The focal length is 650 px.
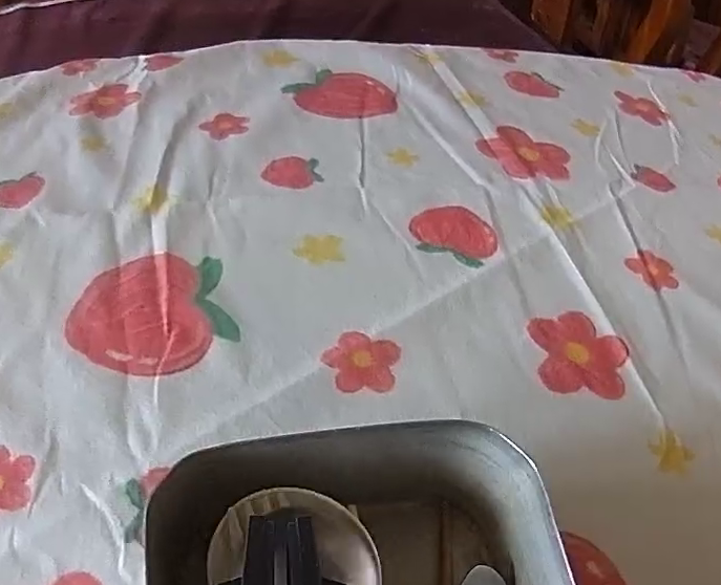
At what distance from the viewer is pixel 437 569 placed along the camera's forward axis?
0.22 meters

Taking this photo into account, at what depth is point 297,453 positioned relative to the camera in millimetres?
196

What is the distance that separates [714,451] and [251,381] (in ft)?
0.72

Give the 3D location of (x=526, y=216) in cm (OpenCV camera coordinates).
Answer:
(9.9, -4.7, 37.7)

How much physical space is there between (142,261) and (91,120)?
16.4 cm

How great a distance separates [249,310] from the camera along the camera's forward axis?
0.30 meters

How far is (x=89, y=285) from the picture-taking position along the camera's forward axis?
0.993 feet

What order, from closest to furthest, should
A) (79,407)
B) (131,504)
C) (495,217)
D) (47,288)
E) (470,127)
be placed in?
(131,504) < (79,407) < (47,288) < (495,217) < (470,127)

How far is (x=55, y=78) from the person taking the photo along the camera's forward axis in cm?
46.4

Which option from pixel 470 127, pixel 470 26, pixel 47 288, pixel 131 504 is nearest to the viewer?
pixel 131 504

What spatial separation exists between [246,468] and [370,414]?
8.3cm

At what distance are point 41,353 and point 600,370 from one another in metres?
0.27

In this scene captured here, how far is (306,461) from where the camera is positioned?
0.20m

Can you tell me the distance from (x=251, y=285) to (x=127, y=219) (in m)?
0.09

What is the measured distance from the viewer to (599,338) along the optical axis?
314 millimetres

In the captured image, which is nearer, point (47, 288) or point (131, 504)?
point (131, 504)

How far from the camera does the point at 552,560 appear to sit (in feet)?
0.58

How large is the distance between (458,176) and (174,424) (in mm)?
239

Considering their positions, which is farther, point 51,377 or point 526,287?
point 526,287

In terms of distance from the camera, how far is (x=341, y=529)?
7.64 inches

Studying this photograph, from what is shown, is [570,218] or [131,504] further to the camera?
[570,218]

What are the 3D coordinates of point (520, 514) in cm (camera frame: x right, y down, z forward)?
(5.4, 7.1, 19.8)

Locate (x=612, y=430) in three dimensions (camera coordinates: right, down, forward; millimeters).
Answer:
(116, 59, 273)
